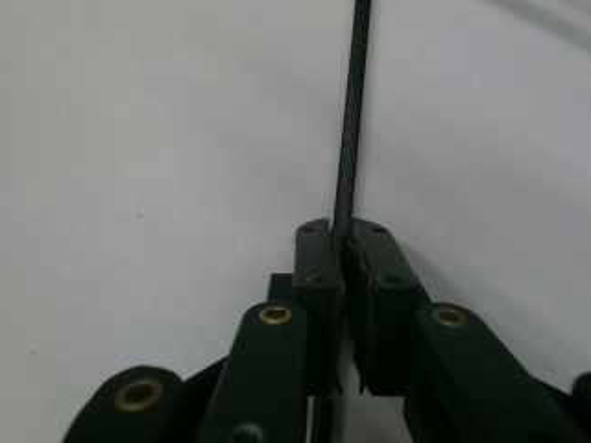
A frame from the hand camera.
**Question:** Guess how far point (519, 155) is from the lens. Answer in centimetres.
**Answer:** 12 cm

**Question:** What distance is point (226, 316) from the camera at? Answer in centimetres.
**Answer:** 11 cm

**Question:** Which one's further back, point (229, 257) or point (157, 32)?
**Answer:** point (157, 32)

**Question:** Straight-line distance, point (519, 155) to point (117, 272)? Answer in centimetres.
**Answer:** 12 cm

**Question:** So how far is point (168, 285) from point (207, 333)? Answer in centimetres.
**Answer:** 2 cm

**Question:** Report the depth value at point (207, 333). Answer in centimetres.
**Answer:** 11 cm

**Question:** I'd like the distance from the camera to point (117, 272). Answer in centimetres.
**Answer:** 11 cm

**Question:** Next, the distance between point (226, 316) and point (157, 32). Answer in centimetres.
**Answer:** 10 cm

